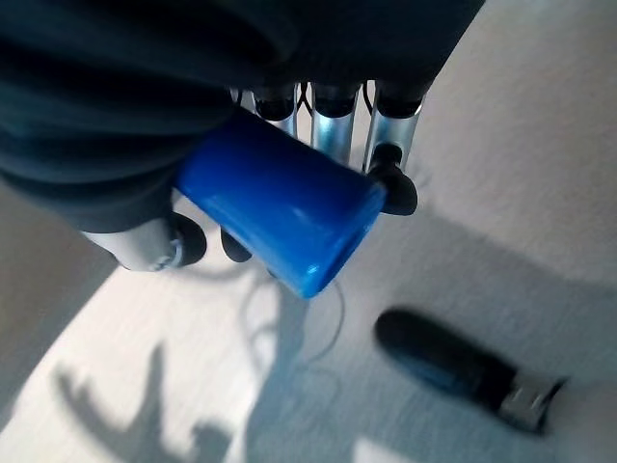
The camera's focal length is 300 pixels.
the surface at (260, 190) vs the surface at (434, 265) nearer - the surface at (260, 190)
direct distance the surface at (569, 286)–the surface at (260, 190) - 48.4 cm
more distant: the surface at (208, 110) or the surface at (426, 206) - the surface at (426, 206)
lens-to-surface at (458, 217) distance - 41.3 cm
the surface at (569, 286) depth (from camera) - 39.0 cm
